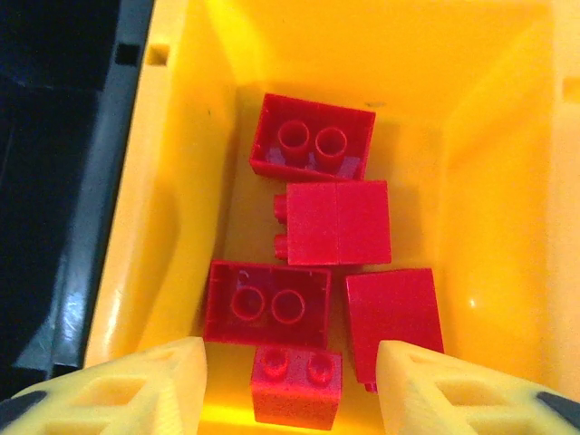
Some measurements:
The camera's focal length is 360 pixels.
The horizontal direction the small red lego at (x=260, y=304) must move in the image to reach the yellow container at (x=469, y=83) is right.
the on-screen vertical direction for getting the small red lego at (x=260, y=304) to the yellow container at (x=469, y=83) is up
